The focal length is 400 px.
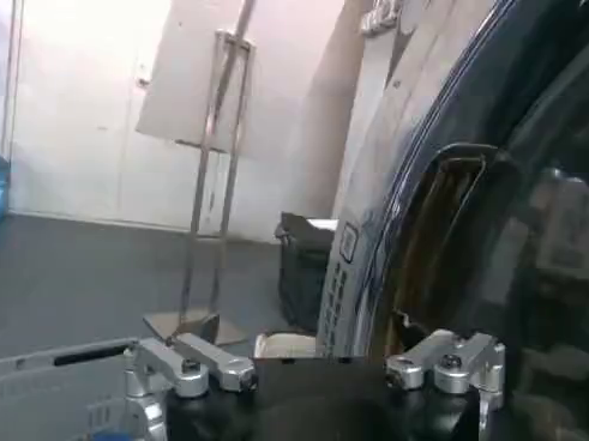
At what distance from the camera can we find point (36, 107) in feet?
9.670

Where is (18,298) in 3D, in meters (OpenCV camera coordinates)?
(-1.017, 0.289, 1.435)

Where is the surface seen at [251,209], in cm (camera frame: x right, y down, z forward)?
(-35.5, -9.1, 325.8)

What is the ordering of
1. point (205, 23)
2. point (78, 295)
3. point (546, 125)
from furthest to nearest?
point (78, 295)
point (205, 23)
point (546, 125)

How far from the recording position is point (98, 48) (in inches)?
119.51

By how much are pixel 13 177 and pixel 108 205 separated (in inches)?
26.93

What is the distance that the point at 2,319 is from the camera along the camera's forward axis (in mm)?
1255

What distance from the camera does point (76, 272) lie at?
73.18 inches

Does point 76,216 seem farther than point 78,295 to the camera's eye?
Yes

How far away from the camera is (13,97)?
9.478 ft

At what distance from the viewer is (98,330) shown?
1.330m

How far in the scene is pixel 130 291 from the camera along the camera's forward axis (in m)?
1.765

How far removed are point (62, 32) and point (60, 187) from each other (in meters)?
1.150

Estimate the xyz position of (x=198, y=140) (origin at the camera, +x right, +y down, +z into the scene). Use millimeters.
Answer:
(-334, -276, 1383)

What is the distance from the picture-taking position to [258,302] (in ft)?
6.344

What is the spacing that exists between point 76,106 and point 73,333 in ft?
7.749

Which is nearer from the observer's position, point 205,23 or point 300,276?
point 205,23

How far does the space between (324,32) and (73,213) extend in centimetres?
257.6

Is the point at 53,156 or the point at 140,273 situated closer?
the point at 140,273

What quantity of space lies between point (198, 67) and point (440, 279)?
123.2cm

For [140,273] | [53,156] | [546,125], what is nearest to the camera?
[546,125]

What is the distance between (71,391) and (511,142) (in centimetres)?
84.3

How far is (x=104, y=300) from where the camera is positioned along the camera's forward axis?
1.606 metres
